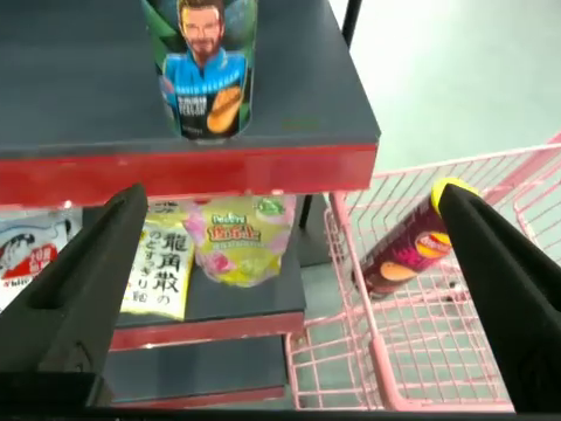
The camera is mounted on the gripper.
**Question:** Taking depth into account, what's the distance between the spot at pixel (257, 366) and the spot at pixel (237, 249)?
A: 49.5 centimetres B: 93.6 centimetres
**Answer:** A: 49.5 centimetres

**Question:** closest to cam between the spot at pixel (191, 60) and the spot at pixel (28, 171)?
A: the spot at pixel (191, 60) B: the spot at pixel (28, 171)
**Answer:** A: the spot at pixel (191, 60)

**Question:** Distance of the spot at pixel (404, 261) from the lens?
A: 30.8 centimetres B: 73.6 centimetres C: 47.6 centimetres
**Answer:** C: 47.6 centimetres

**Question:** For the spot at pixel (235, 391) and the spot at pixel (237, 249), whose distance to the camera is larger?
A: the spot at pixel (237, 249) B: the spot at pixel (235, 391)
**Answer:** B: the spot at pixel (235, 391)

**Question:** Depth to the spot at pixel (236, 380), please.
A: 183.2 centimetres B: 94.0 centimetres
**Answer:** B: 94.0 centimetres

**Question:** Now find how far the spot at pixel (235, 391) is from the spot at pixel (191, 60).
A: 176.8 centimetres B: 88.3 centimetres
**Answer:** B: 88.3 centimetres

